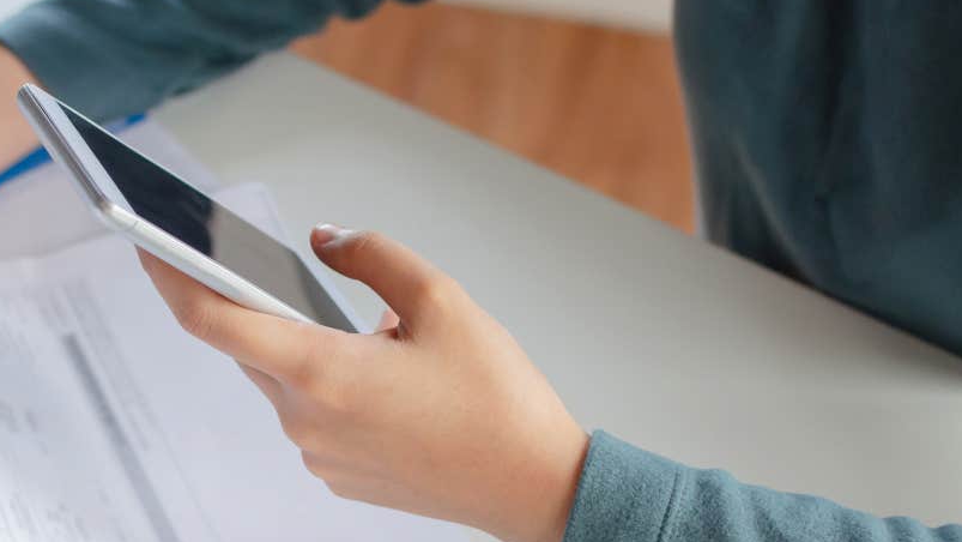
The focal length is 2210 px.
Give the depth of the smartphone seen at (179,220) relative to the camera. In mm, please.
Around 675 mm.

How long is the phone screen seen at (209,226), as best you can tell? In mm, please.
Estimated 117 mm.

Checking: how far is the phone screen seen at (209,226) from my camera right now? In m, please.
Roughly 0.700 m from the viewpoint.

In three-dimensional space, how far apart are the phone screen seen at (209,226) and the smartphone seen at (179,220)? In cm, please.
That's roughly 2.6 cm.

